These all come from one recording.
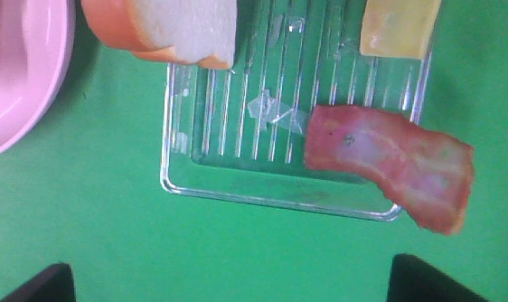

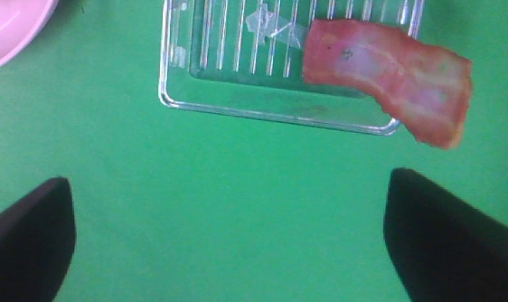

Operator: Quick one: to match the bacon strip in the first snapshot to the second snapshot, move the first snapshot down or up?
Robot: Up
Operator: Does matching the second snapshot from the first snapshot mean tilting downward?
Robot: Yes
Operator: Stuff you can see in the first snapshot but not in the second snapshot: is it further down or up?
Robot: Up
